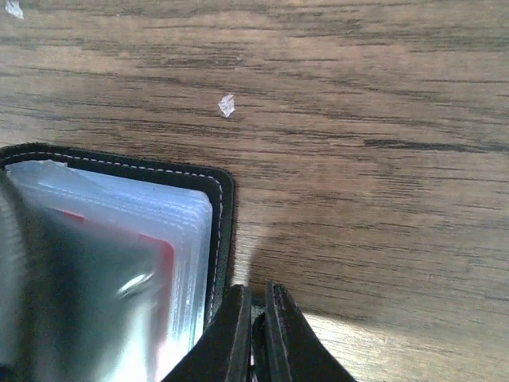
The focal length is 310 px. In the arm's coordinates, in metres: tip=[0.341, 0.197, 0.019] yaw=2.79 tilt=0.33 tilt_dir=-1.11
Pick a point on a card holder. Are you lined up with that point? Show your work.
Card holder: pixel (110, 206)
Where the gripper would land: (261, 294)
Error right in the image ~ -0.043 m
Error up in the image ~ 0.030 m
Image right, in the arm's axes = (cos(yaw), sin(yaw)) = (cos(2.79), sin(2.79)) = (-0.939, 0.344)
Image up, in the arm's axes = (-sin(yaw), cos(yaw)) = (-0.344, -0.939)
Move = error right * image right + error up * image up = -0.043 * (-0.939, 0.344) + 0.030 * (-0.344, -0.939) = (0.030, -0.043) m
New position = tip + move = (0.341, 0.197) + (0.030, -0.043) = (0.371, 0.154) m
Distance to move = sqrt(0.030**2 + (-0.043)**2) = 0.052 m
Lined up (within 0.02 m)? 0.052 >= 0.02, so no
